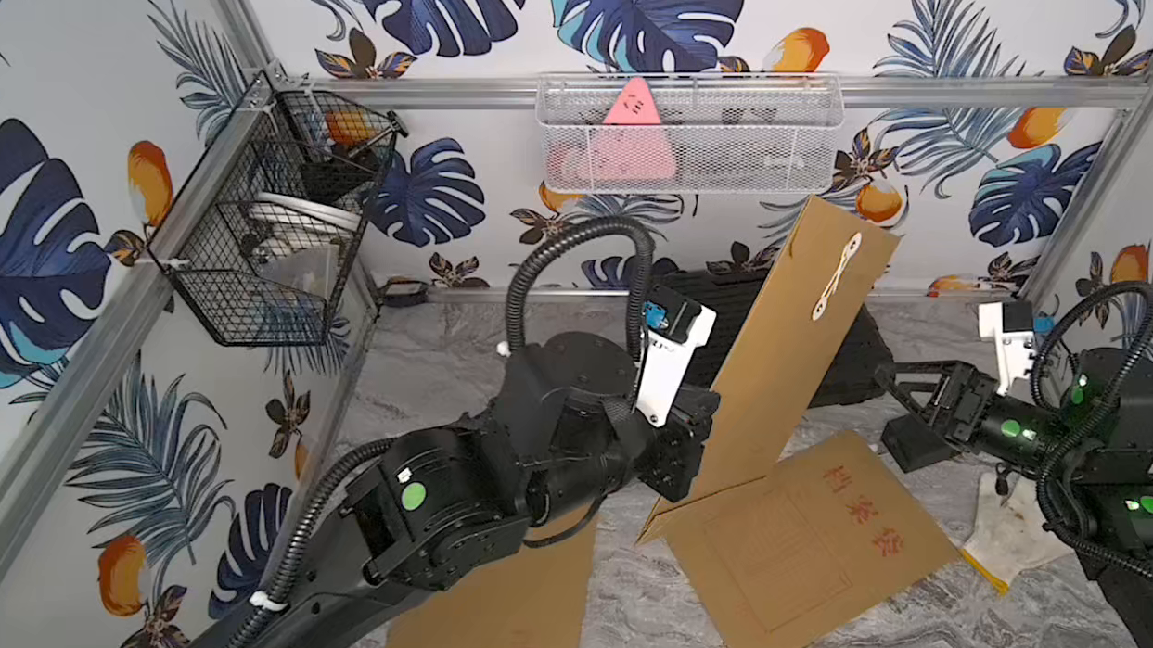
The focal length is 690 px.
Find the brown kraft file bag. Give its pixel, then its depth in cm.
(514, 638), 86.1 cm
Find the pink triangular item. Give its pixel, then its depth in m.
(634, 123), 0.915 m
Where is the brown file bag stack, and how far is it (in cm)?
(776, 559), 93.6 cm
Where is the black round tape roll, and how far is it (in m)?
(398, 292), 1.220 m
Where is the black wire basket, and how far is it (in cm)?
(310, 168), 99.2 cm
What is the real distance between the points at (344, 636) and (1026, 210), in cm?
116.8
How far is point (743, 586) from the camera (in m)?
0.903
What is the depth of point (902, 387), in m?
0.737
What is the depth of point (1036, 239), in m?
1.199
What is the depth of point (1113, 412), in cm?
52.9
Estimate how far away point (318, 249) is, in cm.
83.0
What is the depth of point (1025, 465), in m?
0.609
